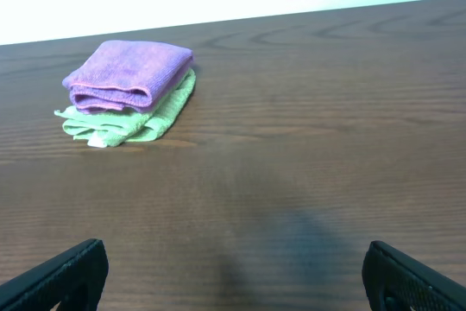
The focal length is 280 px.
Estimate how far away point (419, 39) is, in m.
0.439
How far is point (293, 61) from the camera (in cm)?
42.4
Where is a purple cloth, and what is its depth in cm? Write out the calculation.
Pixel: (131, 72)
Edges: (65, 77), (183, 74)
Size in pixels = sqrt((183 - 65)**2 + (77 - 74)**2) = 118 px
Actual size ~ 13.1 cm
Depth = focal length * actual size / size in pixels = 280 * 13.1 / 118 = 31.1 cm
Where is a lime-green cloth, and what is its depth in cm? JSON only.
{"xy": [110, 128], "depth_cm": 31.0}
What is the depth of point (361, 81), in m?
0.374
